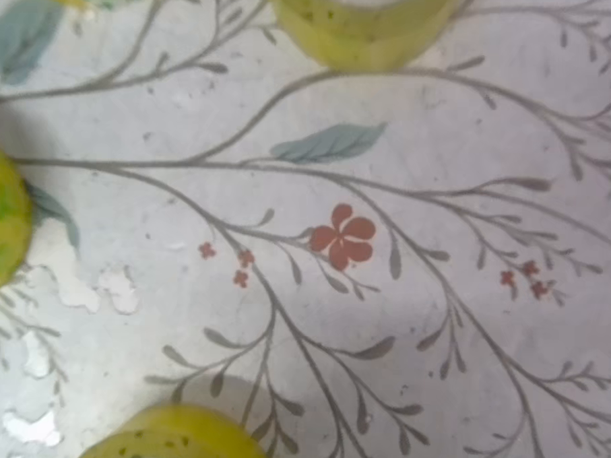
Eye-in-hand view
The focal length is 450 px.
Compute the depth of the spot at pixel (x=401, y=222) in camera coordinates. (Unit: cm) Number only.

11.3

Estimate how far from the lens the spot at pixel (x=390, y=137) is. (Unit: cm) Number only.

11.5

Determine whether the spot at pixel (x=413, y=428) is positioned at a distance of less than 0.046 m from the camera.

no

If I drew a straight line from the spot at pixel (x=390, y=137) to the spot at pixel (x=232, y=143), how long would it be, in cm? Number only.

3.9

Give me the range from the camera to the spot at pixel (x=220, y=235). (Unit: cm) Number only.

11.8

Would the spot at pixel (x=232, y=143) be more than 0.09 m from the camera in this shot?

yes

